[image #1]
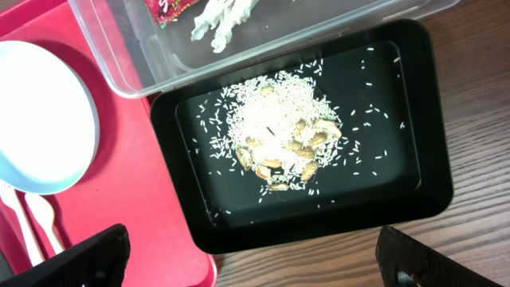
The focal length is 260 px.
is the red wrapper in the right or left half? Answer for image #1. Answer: left
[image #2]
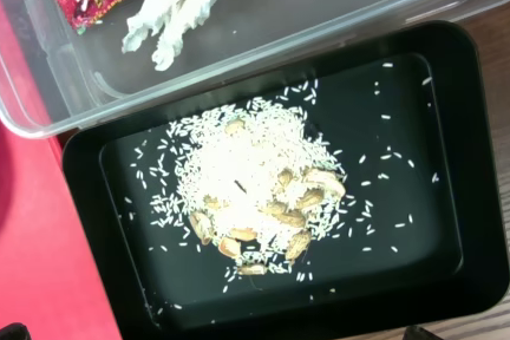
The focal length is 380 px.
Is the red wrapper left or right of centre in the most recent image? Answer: left
